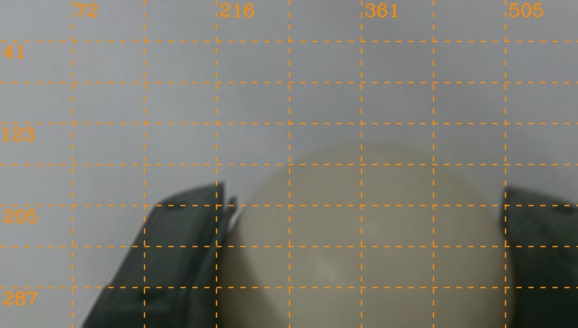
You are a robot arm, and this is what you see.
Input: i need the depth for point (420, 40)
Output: Around 6.3in
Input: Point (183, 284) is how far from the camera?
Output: Around 3.0in
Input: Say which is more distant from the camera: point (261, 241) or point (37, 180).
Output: Point (37, 180)
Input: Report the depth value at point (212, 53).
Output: Around 6.3in
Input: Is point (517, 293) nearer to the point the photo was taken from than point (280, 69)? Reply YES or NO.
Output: YES
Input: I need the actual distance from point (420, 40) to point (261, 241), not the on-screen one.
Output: Around 3.5in
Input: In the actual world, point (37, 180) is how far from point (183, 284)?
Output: Around 3.3in
